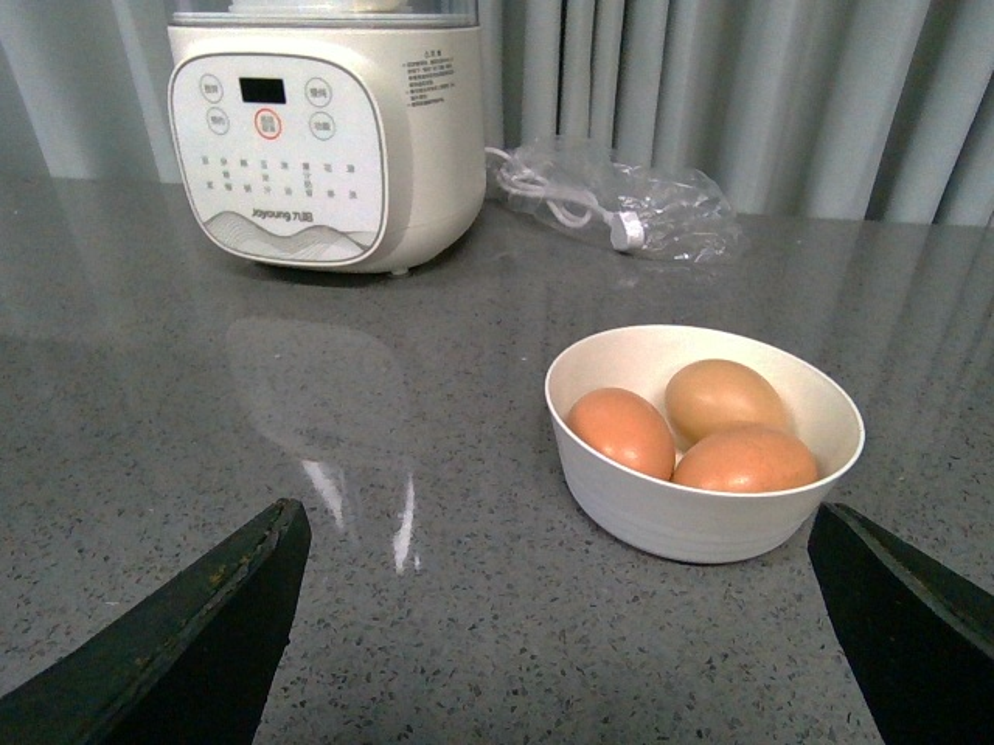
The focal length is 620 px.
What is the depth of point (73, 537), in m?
0.237
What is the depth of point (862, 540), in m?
0.087
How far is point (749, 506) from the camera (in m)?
0.194
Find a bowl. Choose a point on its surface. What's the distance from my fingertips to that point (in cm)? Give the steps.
Where the fingertips would meet: at (546, 519), depth ≈ 10.0 cm
Bowl: at (671, 520), depth ≈ 20.7 cm
Forward = object depth − fingertip depth = 20.7 − 10.0 = 10.7 cm
Right of the fingertips ≈ 5.0 cm
Down from the fingertips ≈ 2.5 cm
Total distance = √(forward² + right² + down²) = √(10.7² + 5.0² + 2.5²) = 12.1 cm
